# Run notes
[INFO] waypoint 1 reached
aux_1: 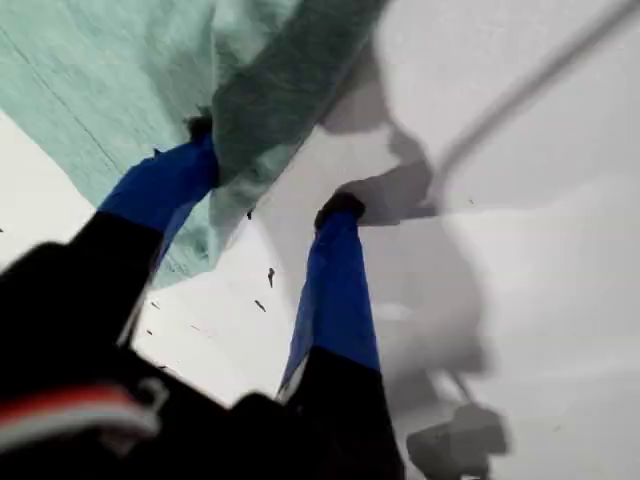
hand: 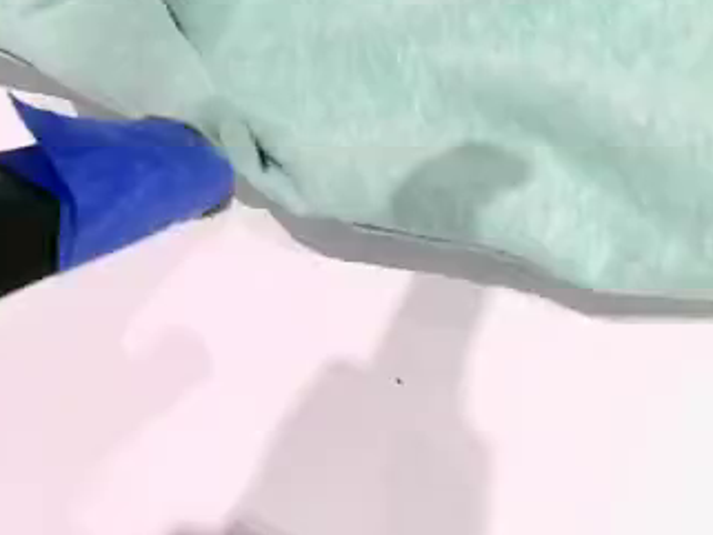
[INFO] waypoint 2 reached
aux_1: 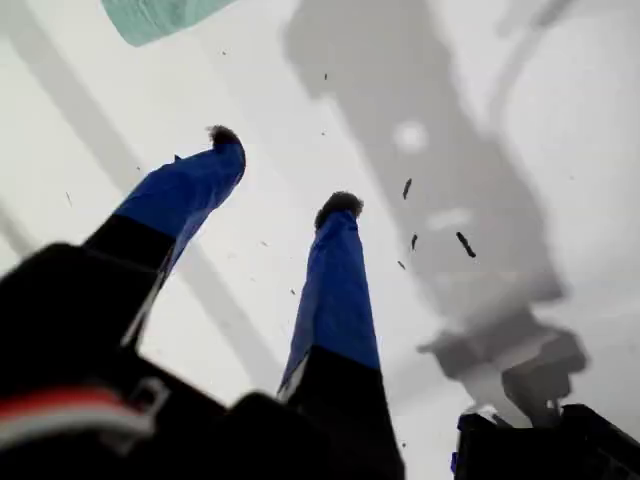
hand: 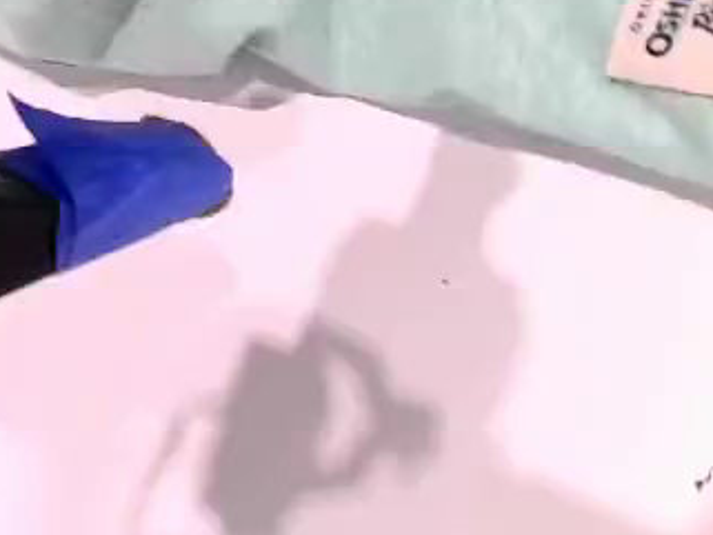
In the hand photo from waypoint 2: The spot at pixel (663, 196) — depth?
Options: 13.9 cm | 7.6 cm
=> 13.9 cm
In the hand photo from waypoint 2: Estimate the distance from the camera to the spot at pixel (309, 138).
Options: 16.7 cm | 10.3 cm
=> 16.7 cm
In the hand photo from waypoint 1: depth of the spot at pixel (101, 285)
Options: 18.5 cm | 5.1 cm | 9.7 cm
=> 18.5 cm
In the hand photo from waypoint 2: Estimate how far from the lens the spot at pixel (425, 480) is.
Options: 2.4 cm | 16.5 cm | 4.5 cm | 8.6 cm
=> 16.5 cm
